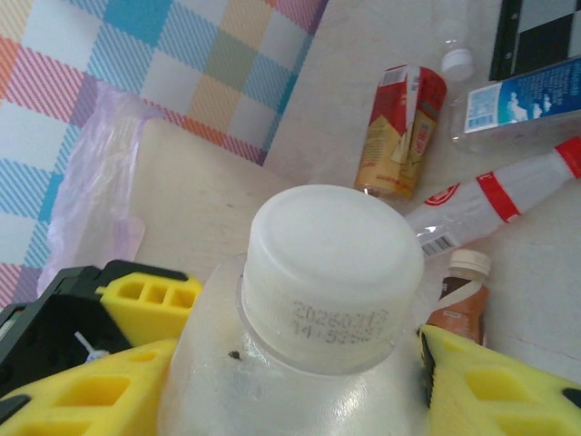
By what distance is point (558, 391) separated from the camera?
2.37 inches

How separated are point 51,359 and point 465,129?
1.123 ft

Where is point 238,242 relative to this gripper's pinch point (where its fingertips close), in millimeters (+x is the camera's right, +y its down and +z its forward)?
(-57, -9, 322)

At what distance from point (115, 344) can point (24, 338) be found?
0.143 feet

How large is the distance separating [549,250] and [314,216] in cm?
29.9

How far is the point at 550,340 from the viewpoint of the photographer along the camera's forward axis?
0.893ft

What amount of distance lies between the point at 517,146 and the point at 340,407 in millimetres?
331

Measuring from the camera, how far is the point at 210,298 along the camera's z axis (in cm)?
8.6

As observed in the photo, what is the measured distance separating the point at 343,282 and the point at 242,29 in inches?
28.67

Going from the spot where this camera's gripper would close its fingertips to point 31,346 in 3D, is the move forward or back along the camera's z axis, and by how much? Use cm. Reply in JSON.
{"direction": "forward", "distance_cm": 4.7}

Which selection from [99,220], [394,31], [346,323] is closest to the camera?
[346,323]

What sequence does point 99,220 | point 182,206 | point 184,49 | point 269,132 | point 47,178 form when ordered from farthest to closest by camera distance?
point 269,132
point 184,49
point 47,178
point 182,206
point 99,220

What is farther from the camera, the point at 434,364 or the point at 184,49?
the point at 184,49

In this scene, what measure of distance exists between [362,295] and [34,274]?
730 millimetres

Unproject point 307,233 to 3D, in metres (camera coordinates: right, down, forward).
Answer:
(0.004, 0.003, 0.071)

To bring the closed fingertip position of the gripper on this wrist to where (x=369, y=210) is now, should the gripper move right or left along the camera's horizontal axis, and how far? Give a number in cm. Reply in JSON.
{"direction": "right", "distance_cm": 1.7}

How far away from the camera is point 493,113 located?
29.9cm

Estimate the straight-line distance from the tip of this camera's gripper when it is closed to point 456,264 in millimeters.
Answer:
267

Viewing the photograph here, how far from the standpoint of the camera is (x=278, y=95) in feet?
2.477

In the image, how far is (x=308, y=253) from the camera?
0.221 feet

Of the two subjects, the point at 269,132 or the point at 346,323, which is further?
the point at 269,132

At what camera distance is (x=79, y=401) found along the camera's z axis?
0.063 metres

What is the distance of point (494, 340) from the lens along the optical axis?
0.995 ft

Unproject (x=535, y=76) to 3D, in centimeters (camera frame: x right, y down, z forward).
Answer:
(19.7, -11.3, 27.9)

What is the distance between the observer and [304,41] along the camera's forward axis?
749 mm

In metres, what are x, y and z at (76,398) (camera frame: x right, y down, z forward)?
(-0.038, 0.032, 0.063)

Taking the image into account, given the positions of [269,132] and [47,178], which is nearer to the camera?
[47,178]
